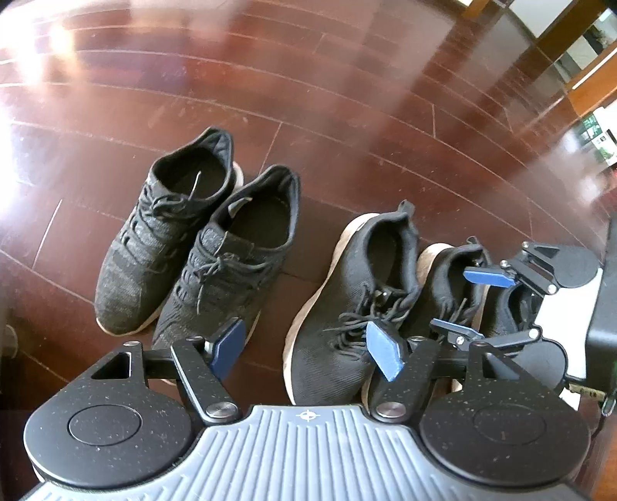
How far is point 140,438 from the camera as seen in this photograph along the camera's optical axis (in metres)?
0.046

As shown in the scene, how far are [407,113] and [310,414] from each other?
0.604 meters

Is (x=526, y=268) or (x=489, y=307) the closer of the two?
(x=526, y=268)

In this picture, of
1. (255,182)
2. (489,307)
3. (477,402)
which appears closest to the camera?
(477,402)

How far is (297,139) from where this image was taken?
0.440 metres

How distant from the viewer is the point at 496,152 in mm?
578

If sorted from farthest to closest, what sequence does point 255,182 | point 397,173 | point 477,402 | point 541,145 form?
point 541,145
point 397,173
point 255,182
point 477,402

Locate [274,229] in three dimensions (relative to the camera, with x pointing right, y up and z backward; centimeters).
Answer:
(-3.9, 3.4, -33.4)

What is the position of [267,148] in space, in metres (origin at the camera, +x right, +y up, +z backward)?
(-0.064, 0.169, -0.422)

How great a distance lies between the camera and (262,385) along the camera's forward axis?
12.89 inches

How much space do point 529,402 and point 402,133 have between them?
1.773 feet

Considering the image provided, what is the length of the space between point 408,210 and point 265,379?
0.865ft

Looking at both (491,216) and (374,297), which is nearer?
(374,297)

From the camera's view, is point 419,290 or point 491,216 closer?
point 419,290

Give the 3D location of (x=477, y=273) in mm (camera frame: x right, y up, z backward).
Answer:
(158, -13, -243)

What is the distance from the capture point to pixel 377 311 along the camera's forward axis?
1.009 ft

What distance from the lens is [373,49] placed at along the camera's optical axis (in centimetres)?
57.3

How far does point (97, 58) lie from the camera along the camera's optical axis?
1.310 ft

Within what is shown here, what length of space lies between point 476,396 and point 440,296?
0.289 metres

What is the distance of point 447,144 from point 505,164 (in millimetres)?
203

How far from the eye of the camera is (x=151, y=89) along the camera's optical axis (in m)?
0.406

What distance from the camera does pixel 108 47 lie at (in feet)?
1.351

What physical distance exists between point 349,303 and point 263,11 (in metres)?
0.729
